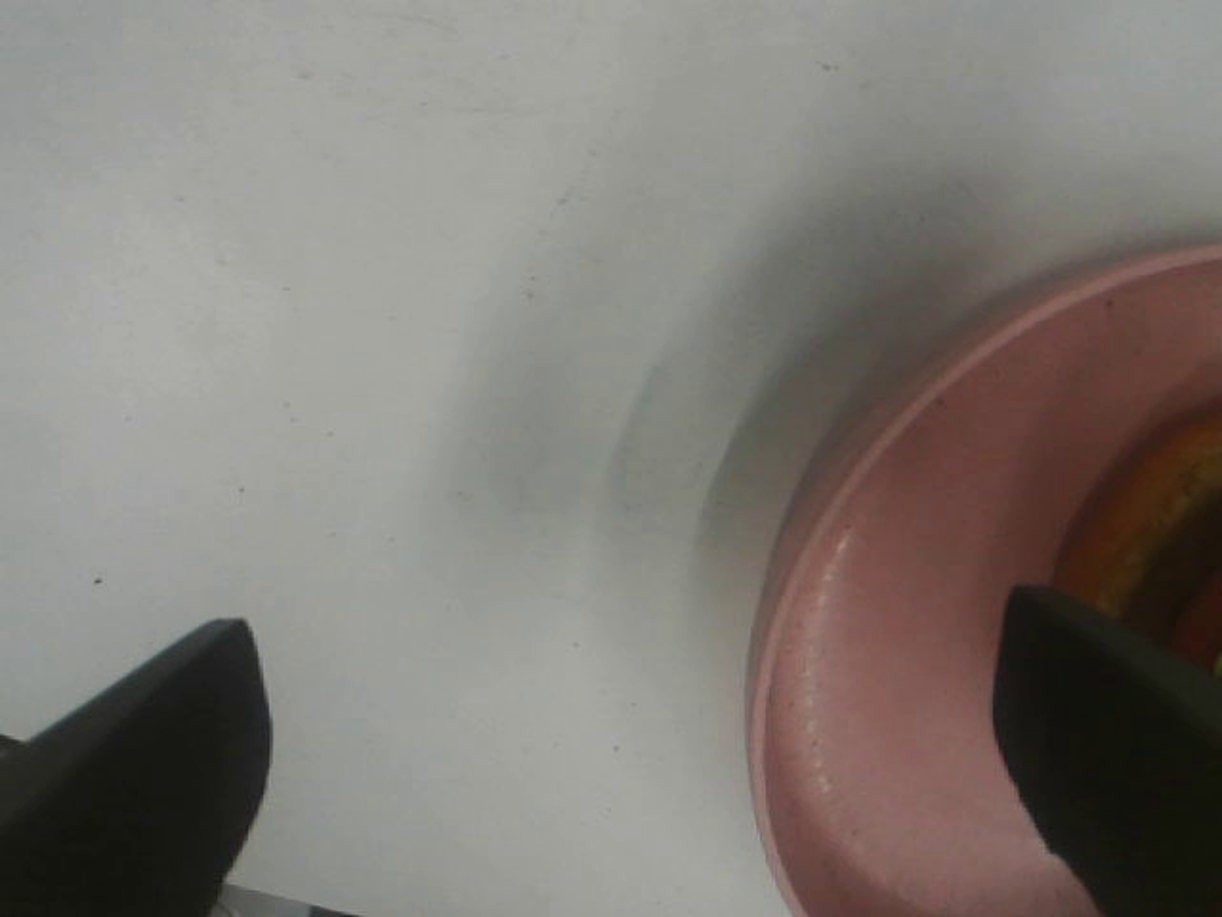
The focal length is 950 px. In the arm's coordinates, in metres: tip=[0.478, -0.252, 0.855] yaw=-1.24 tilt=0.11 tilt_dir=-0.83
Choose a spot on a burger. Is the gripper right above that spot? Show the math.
Burger: at (1161, 501)
Going straight down, the gripper lands at: (562, 429)
Offset right in the image ≈ 0.132 m
Offset up in the image ≈ -0.014 m
Image right, in the arm's axes = (cos(yaw), sin(yaw)) = (cos(-1.24), sin(-1.24)) = (0.325, -0.946)
Image up, in the arm's axes = (-sin(yaw), cos(yaw)) = (0.946, 0.325)
Move = offset right * image right + offset up * image up = 0.132 * (0.325, -0.946) + (-0.014) * (0.946, 0.325) = (0.030, -0.129) m
New position = tip + move = (0.478, -0.252) + (0.030, -0.129) = (0.508, -0.381) m
Distance to move = sqrt(0.030^2 + (-0.129)^2) = 0.132 m
Lined up (within 0.02 m)? 0.132 >= 0.02, so no
